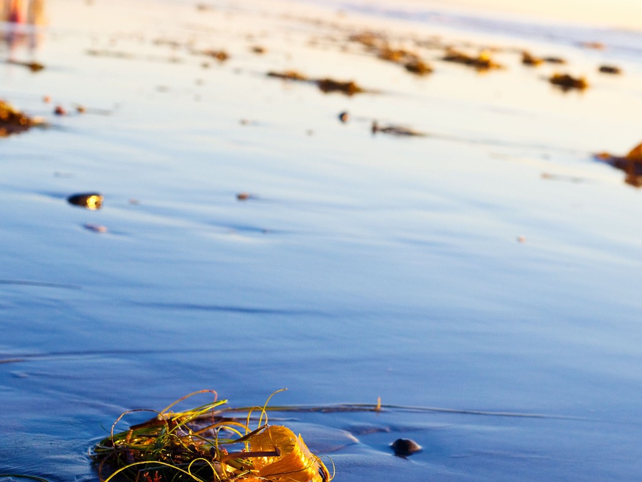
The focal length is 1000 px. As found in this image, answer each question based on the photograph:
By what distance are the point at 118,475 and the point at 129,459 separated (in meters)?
0.05

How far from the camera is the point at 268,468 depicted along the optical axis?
267 centimetres

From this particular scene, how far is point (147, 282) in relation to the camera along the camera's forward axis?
15.3 feet

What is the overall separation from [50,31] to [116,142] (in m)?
9.45

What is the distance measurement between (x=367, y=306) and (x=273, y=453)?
203cm

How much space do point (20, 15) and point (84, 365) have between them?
1718 centimetres

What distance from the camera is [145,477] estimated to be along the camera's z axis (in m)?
2.64

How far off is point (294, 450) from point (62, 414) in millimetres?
883

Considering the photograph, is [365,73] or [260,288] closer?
[260,288]

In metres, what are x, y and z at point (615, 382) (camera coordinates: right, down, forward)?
(1.20, 0.58, 3.97)

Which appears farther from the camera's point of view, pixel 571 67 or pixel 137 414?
pixel 571 67

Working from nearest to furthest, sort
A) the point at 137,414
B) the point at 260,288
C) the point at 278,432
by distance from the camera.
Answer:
the point at 278,432, the point at 137,414, the point at 260,288

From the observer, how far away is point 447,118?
11.9 meters

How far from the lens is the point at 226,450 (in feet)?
9.66

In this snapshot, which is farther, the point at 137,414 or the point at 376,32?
the point at 376,32

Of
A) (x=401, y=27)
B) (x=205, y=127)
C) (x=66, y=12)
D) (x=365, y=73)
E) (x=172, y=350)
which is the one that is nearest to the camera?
(x=172, y=350)

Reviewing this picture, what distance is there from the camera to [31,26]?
17316mm

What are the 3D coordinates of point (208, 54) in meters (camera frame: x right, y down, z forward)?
(-1.79, -2.99, 16.25)

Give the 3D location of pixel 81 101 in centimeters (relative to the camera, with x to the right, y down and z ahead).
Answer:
(-229, -134, 985)

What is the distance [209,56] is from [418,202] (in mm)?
9617

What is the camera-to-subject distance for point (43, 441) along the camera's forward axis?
297 cm

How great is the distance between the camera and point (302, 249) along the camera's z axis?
555 centimetres

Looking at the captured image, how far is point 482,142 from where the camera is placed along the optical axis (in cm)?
1036
